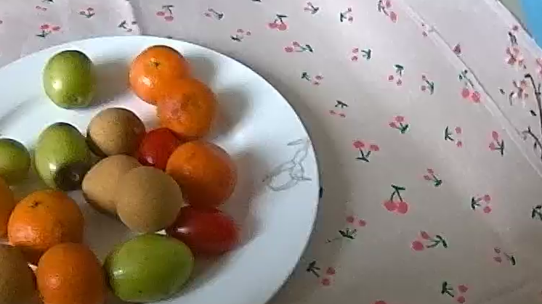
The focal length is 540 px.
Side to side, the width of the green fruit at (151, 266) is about 0.035 m.
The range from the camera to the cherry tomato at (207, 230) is 0.227 m.
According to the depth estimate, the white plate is 0.279 m from the camera.
